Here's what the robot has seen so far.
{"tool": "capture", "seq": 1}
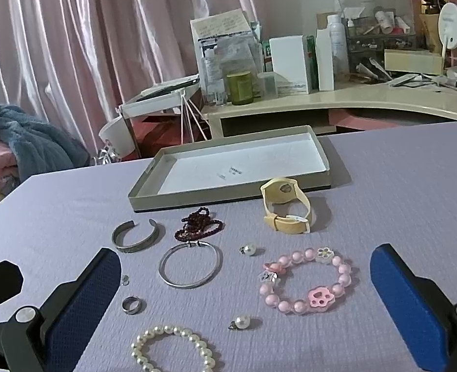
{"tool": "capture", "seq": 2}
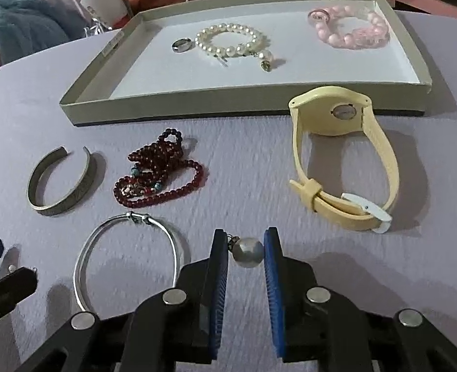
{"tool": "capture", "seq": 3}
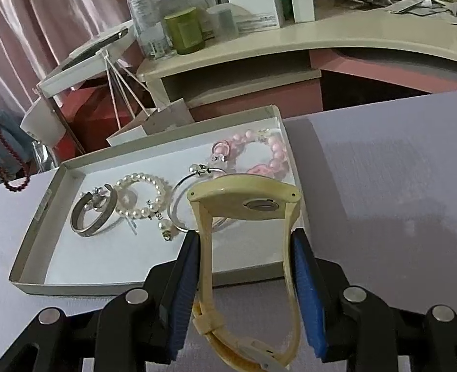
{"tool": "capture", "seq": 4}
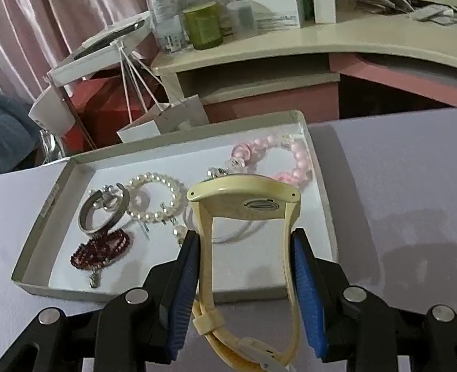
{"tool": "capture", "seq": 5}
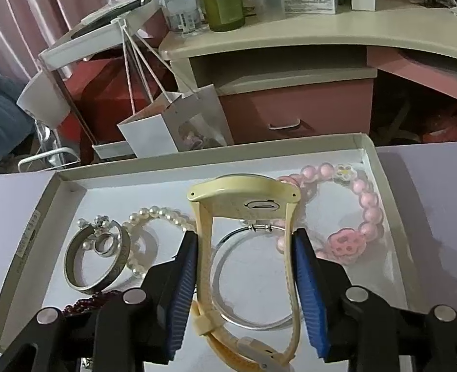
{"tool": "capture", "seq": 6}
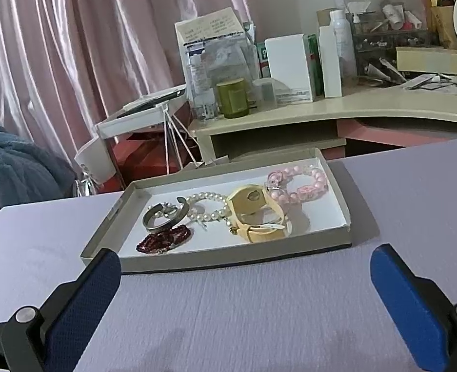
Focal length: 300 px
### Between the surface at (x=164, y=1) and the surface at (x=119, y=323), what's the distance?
1.075 m

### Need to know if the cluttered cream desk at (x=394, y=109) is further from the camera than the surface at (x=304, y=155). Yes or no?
yes

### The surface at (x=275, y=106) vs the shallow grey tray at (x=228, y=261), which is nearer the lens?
the shallow grey tray at (x=228, y=261)

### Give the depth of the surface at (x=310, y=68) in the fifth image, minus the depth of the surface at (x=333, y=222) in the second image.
0.384 m

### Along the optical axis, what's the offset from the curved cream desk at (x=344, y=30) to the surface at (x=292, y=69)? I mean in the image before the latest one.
0.108 m

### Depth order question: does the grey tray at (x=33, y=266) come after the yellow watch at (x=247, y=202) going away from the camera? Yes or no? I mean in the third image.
yes

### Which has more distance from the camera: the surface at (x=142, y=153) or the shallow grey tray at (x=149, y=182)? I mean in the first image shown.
the surface at (x=142, y=153)

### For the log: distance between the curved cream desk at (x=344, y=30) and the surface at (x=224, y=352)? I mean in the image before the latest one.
0.499 m

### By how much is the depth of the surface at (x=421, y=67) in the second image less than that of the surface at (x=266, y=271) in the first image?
0.122 m

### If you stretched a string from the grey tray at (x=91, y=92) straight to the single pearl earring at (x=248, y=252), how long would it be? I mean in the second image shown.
0.234 m

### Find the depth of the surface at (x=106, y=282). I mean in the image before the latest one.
0.199 m

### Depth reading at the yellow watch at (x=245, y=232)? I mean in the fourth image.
0.246 m

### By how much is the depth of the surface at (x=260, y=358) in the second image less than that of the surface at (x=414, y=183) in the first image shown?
0.237 m

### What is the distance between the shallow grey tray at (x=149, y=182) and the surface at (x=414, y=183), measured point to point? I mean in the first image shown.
0.418 m

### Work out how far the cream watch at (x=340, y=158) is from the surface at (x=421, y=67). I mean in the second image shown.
0.095 m

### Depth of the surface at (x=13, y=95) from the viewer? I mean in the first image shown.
1.230 m

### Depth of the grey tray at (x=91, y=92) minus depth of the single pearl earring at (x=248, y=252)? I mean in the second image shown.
0.144 m

